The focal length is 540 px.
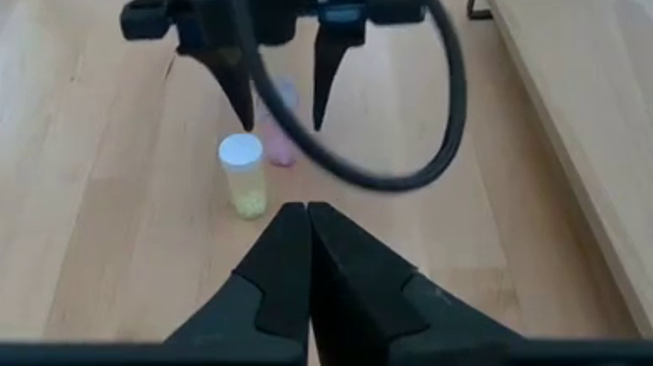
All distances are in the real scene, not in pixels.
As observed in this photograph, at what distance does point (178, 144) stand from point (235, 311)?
364 millimetres

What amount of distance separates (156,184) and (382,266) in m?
0.335

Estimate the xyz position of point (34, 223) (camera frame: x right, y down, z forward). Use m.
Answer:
(-0.208, 0.030, 0.364)

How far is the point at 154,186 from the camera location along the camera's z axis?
0.385 m

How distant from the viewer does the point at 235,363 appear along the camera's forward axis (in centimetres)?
3.5

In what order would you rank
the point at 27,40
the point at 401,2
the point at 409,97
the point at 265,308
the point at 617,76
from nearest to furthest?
the point at 265,308 → the point at 401,2 → the point at 617,76 → the point at 409,97 → the point at 27,40

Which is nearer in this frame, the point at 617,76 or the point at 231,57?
the point at 231,57

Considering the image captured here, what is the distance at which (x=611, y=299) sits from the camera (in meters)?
0.335

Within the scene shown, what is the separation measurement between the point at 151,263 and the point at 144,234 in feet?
0.075

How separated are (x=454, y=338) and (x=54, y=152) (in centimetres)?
41.4

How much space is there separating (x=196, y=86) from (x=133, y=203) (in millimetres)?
125

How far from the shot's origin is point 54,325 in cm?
32.1

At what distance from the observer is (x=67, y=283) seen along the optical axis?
0.338 meters

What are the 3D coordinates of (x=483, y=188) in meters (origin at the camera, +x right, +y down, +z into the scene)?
(0.104, 0.002, 0.385)

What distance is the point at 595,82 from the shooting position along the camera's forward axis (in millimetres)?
383

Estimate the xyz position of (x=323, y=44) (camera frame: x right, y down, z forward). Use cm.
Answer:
(-0.2, -8.2, 31.5)

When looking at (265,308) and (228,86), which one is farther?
(228,86)

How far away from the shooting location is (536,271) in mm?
347

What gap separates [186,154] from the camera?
0.403m

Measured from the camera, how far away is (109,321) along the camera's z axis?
1.060 feet

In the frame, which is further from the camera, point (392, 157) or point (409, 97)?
point (409, 97)

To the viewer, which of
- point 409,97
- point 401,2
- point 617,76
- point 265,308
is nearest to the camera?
point 265,308

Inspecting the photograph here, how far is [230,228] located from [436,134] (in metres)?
0.169
